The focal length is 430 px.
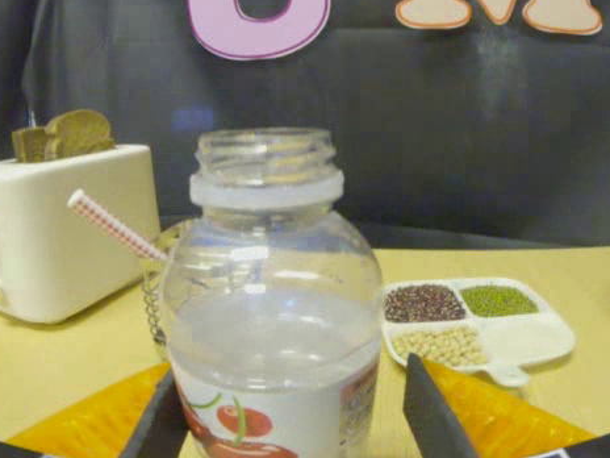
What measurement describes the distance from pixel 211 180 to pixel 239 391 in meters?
0.057

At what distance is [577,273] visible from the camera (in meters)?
0.410

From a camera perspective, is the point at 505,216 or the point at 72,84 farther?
the point at 72,84

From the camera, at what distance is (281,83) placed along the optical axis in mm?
640

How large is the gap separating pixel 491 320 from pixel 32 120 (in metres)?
0.952

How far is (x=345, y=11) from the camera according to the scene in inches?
22.57

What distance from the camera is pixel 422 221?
0.648m

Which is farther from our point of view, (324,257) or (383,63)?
(383,63)

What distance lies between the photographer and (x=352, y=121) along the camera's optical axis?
62.7 cm

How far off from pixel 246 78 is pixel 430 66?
29.2cm

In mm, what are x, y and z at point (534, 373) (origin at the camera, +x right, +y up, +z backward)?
(162, -121, -262)

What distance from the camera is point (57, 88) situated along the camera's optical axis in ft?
2.556

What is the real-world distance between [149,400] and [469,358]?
226 mm

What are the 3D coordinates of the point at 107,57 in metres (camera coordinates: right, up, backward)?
(-0.390, 0.378, -0.718)

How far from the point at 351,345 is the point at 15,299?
36.0cm

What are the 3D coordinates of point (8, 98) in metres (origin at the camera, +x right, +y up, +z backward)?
(-0.639, 0.308, -0.725)

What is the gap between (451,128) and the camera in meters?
0.589

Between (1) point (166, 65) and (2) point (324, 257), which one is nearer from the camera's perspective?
(2) point (324, 257)

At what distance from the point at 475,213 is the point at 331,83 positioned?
12.39 inches

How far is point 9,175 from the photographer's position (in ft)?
0.960

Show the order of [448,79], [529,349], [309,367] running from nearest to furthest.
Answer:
[309,367] < [529,349] < [448,79]

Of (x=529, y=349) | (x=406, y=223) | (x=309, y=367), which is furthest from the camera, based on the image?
(x=406, y=223)

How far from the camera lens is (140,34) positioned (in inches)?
26.94
